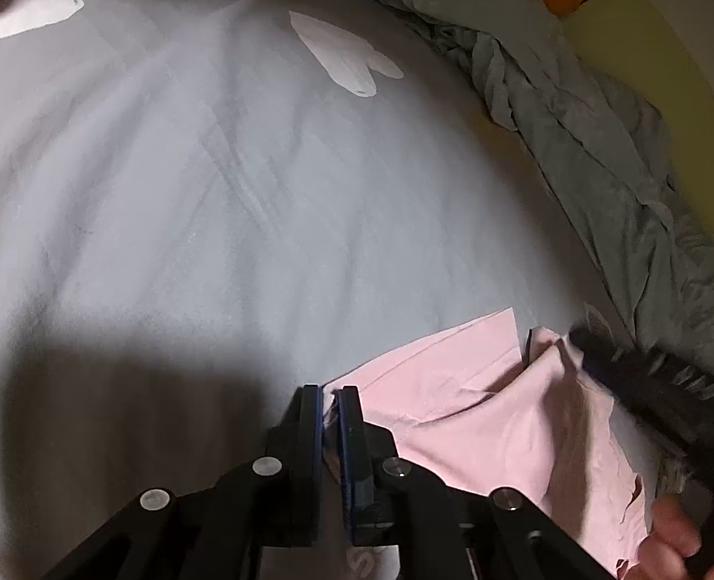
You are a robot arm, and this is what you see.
Operator: is there a crumpled grey blanket here
Write 1 for yes and 0 for no.
Robot: 1
Operator: At which pixel can you see a grey bedsheet, and how far away, in m? Write 'not visible' for anything that's not in the picture.
Robot: (185, 193), 0.111 metres
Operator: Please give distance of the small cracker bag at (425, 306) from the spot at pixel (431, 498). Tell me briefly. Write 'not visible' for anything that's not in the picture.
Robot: not visible
